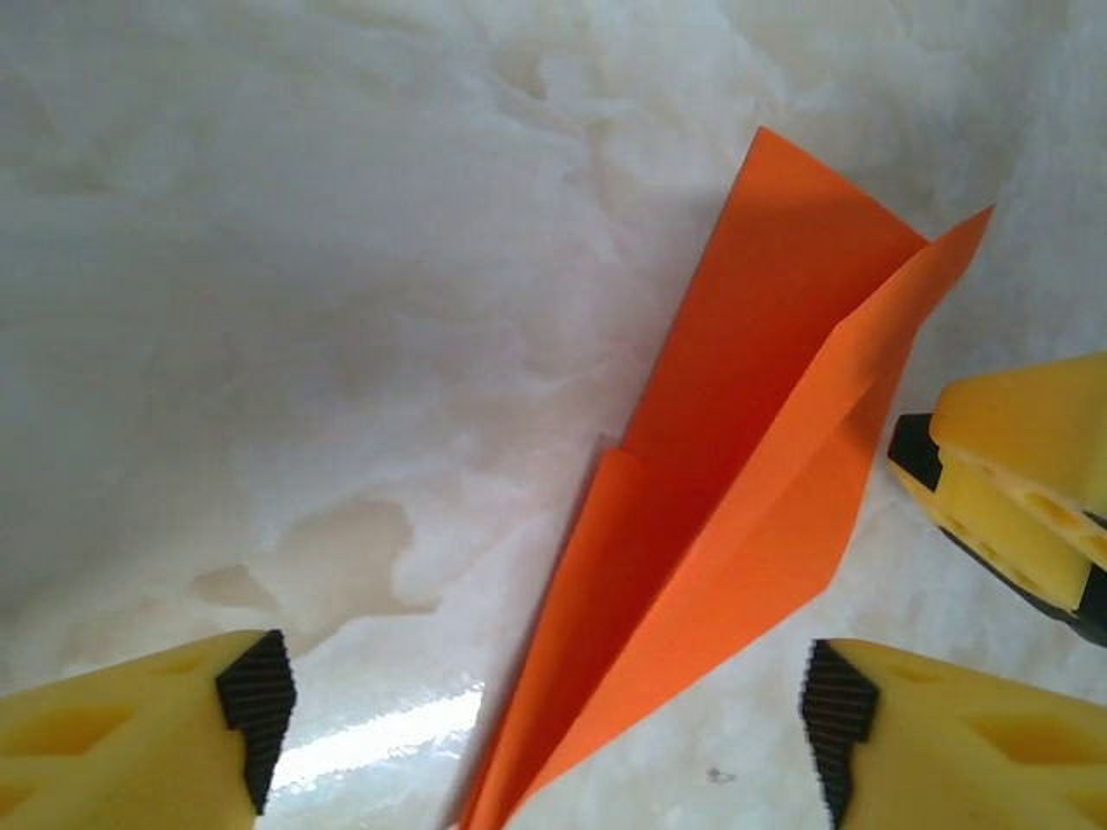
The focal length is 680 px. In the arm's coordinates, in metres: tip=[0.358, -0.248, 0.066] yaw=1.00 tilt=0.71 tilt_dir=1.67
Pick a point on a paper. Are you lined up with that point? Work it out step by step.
Paper: at (716, 519)
Where the gripper would land if lowered straight down: (405, 583)
Offset right in the picture ~ 0.069 m
Offset up in the picture ~ 0.009 m
Picture right, in the arm's axes = (cos(yaw), sin(yaw)) = (cos(1.00), sin(1.00)) = (0.540, 0.841)
Picture up, in the arm's axes = (-sin(yaw), cos(yaw)) = (-0.841, 0.540)
Move = offset right * picture right + offset up * picture up = 0.069 * (0.540, 0.841) + 0.009 * (-0.841, 0.540) = (0.030, 0.063) m
New position = tip + move = (0.358, -0.248) + (0.030, 0.063) = (0.388, -0.185) m
Distance to move = sqrt(0.030**2 + 0.063**2) = 0.070 m
Lined up (within 0.02 m)? 0.070 >= 0.02, so no
